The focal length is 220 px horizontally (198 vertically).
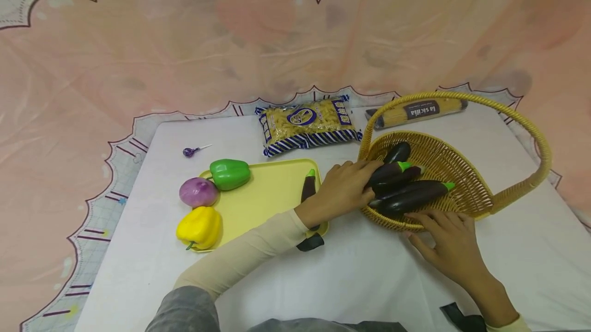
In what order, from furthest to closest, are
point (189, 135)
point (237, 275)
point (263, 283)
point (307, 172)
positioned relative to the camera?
point (189, 135) > point (307, 172) > point (263, 283) > point (237, 275)

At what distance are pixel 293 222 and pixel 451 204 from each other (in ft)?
1.212

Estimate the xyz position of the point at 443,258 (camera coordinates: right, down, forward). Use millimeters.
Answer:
(226, 163, 352)

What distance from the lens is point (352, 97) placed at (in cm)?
65.1

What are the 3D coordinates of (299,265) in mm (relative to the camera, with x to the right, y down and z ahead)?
(-3, 222, 446)

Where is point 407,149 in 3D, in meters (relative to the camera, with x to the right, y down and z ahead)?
(0.243, -0.043, 0.509)

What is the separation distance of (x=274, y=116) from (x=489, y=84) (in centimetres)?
59.1

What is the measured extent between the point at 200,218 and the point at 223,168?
131 millimetres

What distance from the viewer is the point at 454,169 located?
48.9 centimetres

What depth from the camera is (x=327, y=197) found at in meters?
0.343

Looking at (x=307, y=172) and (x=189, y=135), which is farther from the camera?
(x=189, y=135)

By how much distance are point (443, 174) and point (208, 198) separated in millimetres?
542

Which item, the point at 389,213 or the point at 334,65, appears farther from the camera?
the point at 334,65

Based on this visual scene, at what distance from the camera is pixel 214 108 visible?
640 mm

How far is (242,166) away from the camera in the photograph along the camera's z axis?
526mm

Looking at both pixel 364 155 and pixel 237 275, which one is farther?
pixel 364 155

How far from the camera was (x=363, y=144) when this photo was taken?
43.3 centimetres

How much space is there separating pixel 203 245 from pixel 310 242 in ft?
0.715

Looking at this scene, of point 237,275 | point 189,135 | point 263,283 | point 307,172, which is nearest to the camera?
point 237,275

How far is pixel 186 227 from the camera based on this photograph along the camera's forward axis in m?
0.421

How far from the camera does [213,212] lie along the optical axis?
18.50 inches

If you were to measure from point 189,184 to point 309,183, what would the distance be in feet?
0.876

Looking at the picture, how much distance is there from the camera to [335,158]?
598 mm
